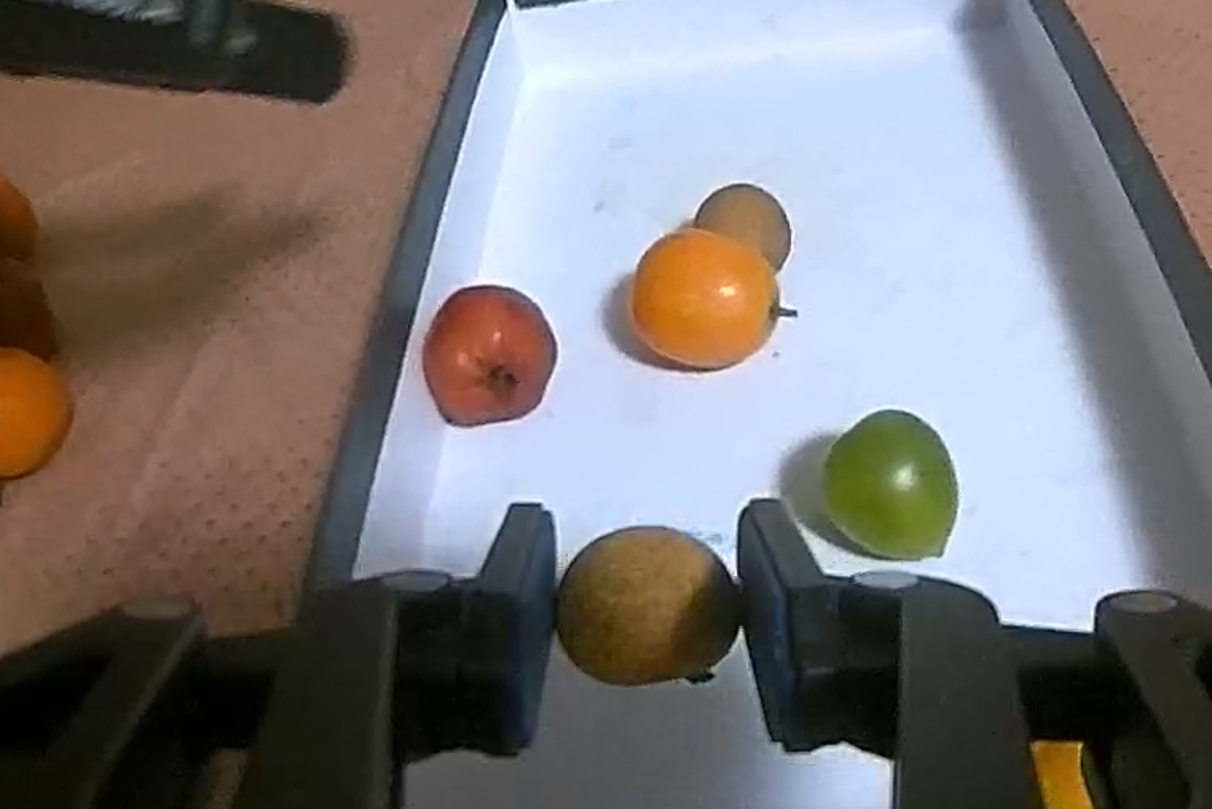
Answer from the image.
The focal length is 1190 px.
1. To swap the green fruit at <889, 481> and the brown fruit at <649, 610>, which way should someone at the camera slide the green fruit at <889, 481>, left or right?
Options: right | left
left
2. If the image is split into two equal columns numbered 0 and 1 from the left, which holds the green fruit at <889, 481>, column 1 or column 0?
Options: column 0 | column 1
column 1
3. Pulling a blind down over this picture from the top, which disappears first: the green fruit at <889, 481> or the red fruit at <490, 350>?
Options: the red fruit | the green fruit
the red fruit
